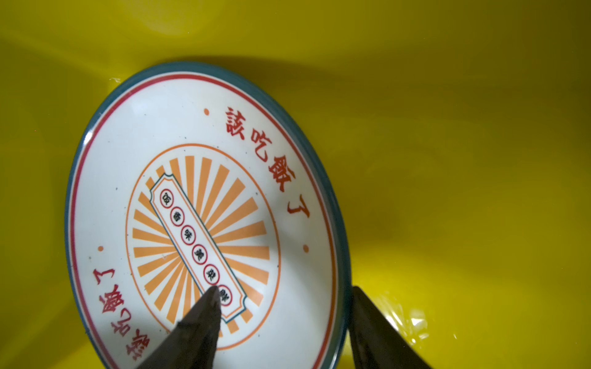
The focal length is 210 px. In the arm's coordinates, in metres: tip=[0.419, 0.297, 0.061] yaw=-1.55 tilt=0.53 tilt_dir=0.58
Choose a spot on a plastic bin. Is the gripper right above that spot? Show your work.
Plastic bin: at (463, 160)
Spot straight below the gripper: (290, 282)
Gap right in the image ≈ 0.084 m
Gap up in the image ≈ 0.059 m
Image right, in the arm's axes = (cos(yaw), sin(yaw)) = (cos(-1.55), sin(-1.55)) = (0.021, -1.000)
Image up, in the arm's axes = (-sin(yaw), cos(yaw)) = (1.000, 0.021)
Move = gap right × image right + gap up × image up = 0.084 × (0.021, -1.000) + 0.059 × (1.000, 0.021) = (0.061, -0.083) m
New position = tip + move = (0.419, 0.297) + (0.061, -0.083) = (0.480, 0.214) m
Distance to move = √(0.061² + (-0.083)²) = 0.103 m
Lined up (within 0.02 m)? 0.103 ≥ 0.02, so no
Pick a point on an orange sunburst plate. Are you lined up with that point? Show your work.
Orange sunburst plate: at (198, 153)
Spot straight below the gripper: (290, 282)
Gap right in the image ≈ -0.060 m
Gap up in the image ≈ 0.065 m
Image right, in the arm's axes = (cos(yaw), sin(yaw)) = (cos(-1.55), sin(-1.55)) = (0.021, -1.000)
Image up, in the arm's axes = (-sin(yaw), cos(yaw)) = (1.000, 0.021)
Move = gap right × image right + gap up × image up = -0.060 × (0.021, -1.000) + 0.065 × (1.000, 0.021) = (0.064, 0.061) m
New position = tip + move = (0.419, 0.297) + (0.064, 0.061) = (0.483, 0.358) m
Distance to move = √(0.064² + 0.061²) = 0.088 m
Lined up (within 0.02 m)? 0.088 ≥ 0.02, so no
